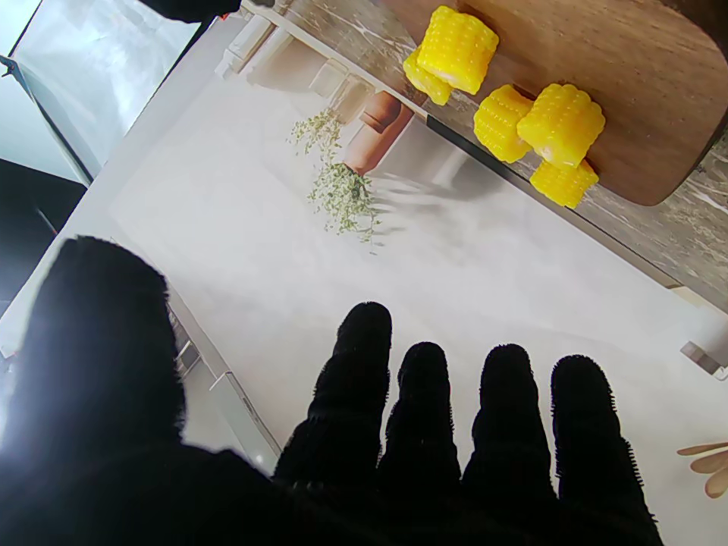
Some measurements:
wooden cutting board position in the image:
(631, 67)
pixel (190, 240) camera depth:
95.6 cm.
